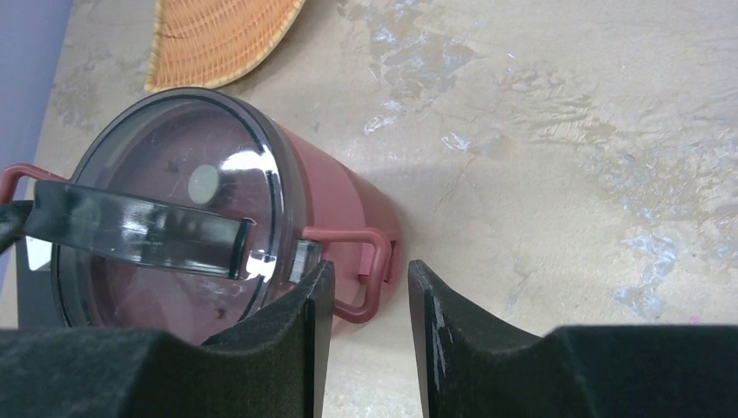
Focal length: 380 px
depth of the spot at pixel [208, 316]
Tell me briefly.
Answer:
Close to 16.3 centimeters.
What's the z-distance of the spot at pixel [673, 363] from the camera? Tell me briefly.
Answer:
That's 3.1 centimeters.
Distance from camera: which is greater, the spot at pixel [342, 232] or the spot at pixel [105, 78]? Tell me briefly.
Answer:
The spot at pixel [105, 78].
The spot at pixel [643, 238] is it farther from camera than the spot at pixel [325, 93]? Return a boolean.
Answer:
False
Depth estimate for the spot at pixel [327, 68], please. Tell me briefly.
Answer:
39.1 centimeters.
